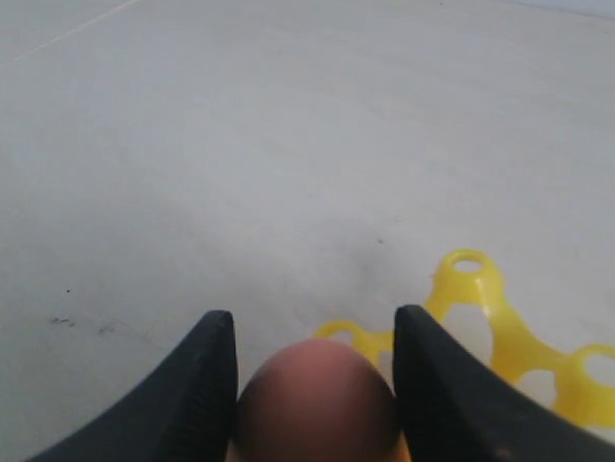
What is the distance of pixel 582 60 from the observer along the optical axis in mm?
295

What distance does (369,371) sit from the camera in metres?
0.089

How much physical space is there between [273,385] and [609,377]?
13.8cm

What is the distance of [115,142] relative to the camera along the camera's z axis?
340mm

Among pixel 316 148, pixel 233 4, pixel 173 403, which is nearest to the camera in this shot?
pixel 173 403

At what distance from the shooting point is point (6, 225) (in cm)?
29.9

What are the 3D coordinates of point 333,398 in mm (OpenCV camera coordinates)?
(5, 31, 95)

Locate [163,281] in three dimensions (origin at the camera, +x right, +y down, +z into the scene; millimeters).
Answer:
(-69, 24, 243)

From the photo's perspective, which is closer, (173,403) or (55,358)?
(173,403)

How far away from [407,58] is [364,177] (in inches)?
4.75

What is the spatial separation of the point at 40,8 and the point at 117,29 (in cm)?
17.3

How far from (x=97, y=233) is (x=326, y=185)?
127 mm

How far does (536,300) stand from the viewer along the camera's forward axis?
0.196m

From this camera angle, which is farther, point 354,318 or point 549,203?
point 549,203

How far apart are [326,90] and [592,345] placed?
0.723 ft

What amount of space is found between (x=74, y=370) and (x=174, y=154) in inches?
5.72

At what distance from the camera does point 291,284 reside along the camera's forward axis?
0.740ft

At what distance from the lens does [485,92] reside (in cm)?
29.4

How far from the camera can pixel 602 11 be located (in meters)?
0.321

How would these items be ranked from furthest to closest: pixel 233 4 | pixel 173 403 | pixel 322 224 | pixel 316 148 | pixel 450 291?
pixel 233 4 > pixel 316 148 > pixel 322 224 > pixel 450 291 > pixel 173 403

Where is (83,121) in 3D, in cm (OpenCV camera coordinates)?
(-16.4, -8.0, 37.0)

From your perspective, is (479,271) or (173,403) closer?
(173,403)

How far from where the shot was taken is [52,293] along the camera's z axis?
25.3cm
